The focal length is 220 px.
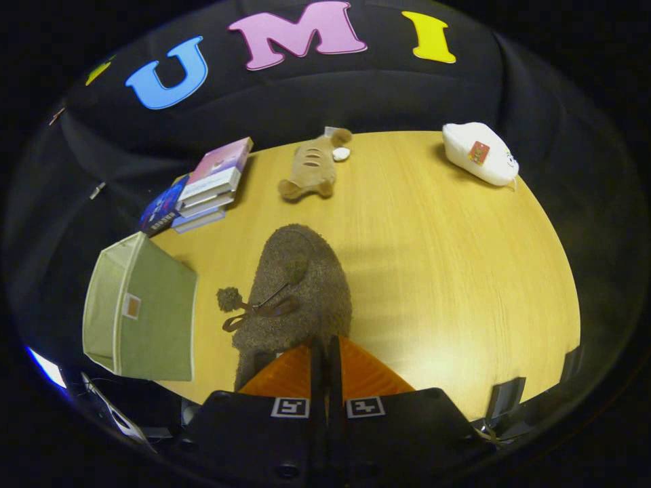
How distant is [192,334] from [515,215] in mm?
688

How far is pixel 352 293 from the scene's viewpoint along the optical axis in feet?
1.07

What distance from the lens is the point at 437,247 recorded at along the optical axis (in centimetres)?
33.2

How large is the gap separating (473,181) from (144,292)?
0.68m

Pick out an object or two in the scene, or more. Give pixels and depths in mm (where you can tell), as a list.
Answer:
- green fabric storage box (144,319)
- fuzzy brown slipper (296,299): 152 mm

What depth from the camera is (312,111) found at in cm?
59.3

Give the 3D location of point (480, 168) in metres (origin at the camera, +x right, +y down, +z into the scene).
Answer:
(0.311, -0.180, 0.346)

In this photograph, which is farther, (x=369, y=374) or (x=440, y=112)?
(x=440, y=112)

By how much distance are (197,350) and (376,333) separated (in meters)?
0.33

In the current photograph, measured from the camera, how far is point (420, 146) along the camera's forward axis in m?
0.51

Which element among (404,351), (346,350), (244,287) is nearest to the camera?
(346,350)

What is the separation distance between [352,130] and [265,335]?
0.74m

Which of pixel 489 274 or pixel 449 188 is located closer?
pixel 489 274

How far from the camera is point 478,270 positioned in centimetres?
28.9

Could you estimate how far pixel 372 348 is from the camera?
26.8 cm

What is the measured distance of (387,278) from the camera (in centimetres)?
32.5

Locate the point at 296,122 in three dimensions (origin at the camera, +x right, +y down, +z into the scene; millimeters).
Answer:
(-99, -464, 632)

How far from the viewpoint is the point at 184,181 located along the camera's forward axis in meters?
0.55
